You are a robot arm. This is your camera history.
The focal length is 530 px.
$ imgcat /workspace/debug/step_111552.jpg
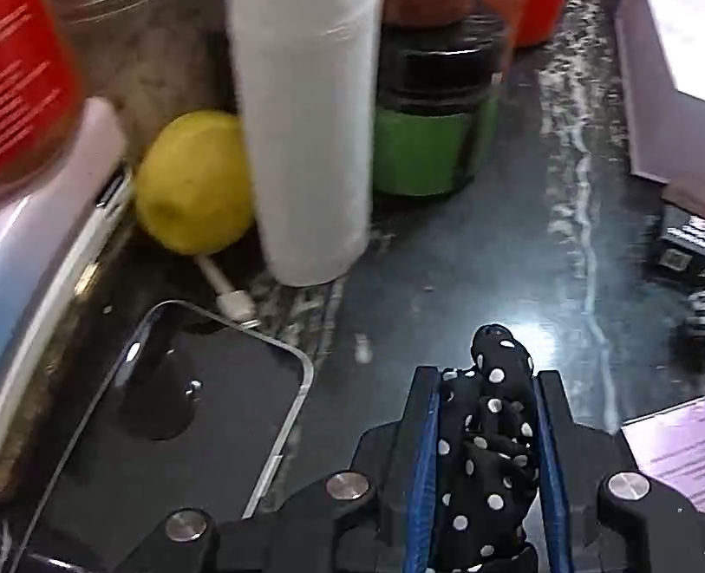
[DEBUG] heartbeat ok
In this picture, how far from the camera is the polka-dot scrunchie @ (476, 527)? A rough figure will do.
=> About 0.10 m.
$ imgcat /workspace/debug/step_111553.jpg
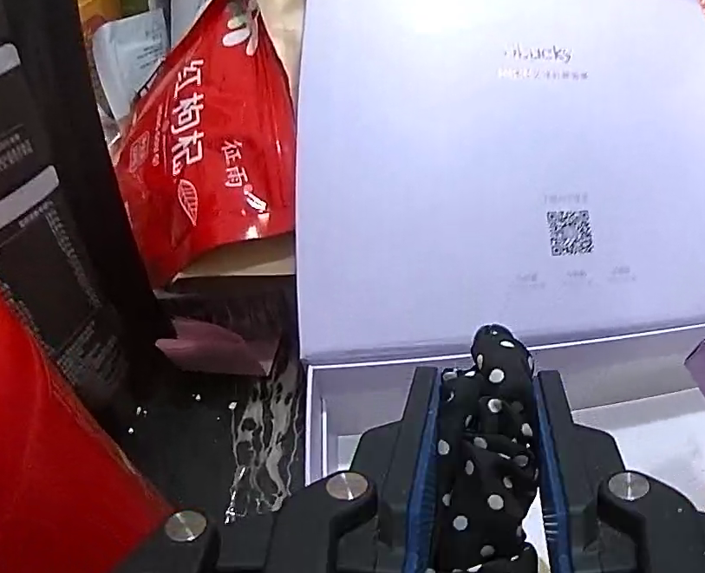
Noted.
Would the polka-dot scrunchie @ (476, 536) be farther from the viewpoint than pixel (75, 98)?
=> No.
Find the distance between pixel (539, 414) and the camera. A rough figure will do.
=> About 0.10 m.
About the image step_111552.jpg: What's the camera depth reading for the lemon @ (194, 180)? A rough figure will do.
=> About 0.18 m.
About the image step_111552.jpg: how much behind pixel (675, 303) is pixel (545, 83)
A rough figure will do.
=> About 0.10 m.
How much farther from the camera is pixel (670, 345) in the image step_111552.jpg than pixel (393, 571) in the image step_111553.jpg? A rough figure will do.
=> 0.13 m.
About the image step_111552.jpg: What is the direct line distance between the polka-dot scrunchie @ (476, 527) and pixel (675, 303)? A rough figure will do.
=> About 0.16 m.
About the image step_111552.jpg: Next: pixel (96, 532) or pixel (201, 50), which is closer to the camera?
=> Pixel (96, 532).
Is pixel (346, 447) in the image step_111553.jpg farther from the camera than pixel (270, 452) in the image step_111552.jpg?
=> Yes.
